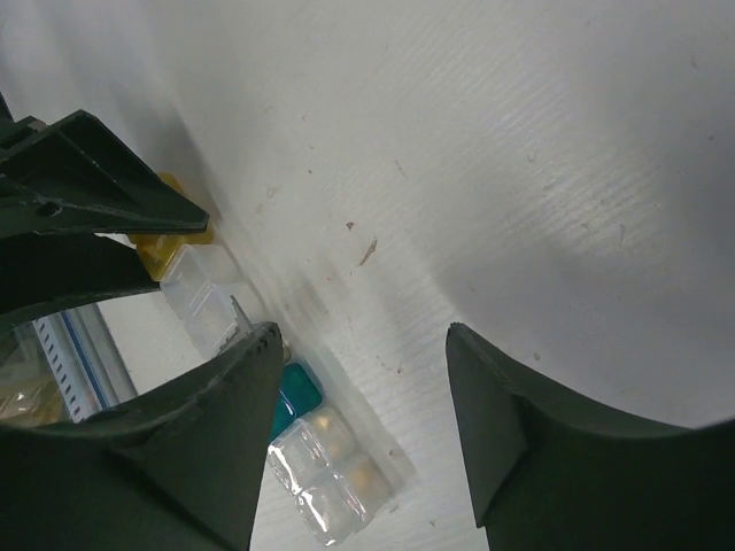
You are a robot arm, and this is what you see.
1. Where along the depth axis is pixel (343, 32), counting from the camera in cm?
I'd say 20.3 cm.
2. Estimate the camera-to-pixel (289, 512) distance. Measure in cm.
It's about 26.1 cm away.
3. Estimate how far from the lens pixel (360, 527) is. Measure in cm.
Pixel (360, 527) sits about 21.7 cm away.
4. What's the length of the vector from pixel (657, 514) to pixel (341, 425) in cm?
The distance is about 19.2 cm.
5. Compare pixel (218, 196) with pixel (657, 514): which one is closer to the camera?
Pixel (657, 514), it seems.
